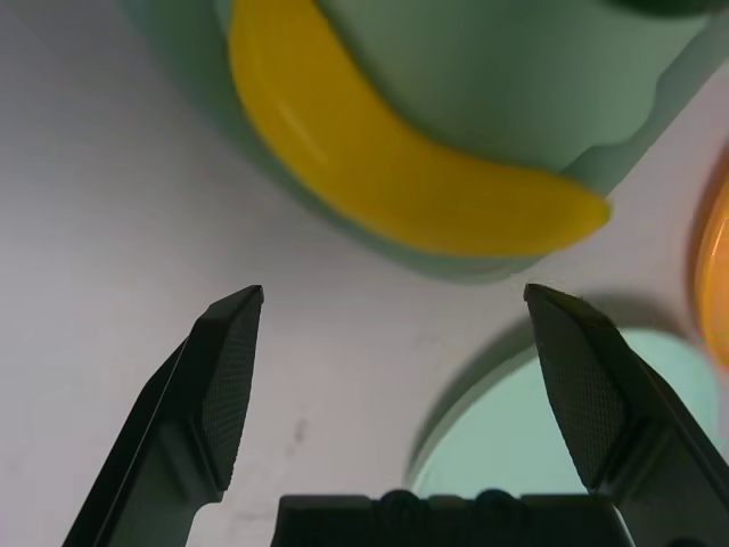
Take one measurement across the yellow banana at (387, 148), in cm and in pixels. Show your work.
True span ≈ 14.3 cm
Edge pixels: (229, 40), (540, 253)
Span in pixels = sqrt((540 - 229)^2 + (253 - 40)^2) = 377 px
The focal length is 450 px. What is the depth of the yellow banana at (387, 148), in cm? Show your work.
Depth = focal length * true span / span in pixels = 450 * 14.3 / 377 = 17.1 cm
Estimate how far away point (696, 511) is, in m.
0.067
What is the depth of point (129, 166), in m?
0.165
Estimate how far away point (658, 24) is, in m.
0.186
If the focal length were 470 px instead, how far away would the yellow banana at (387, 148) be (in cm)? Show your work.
Depth = focal length * true span / span in pixels = 470 * 14.3 / 377 = 17.8 cm
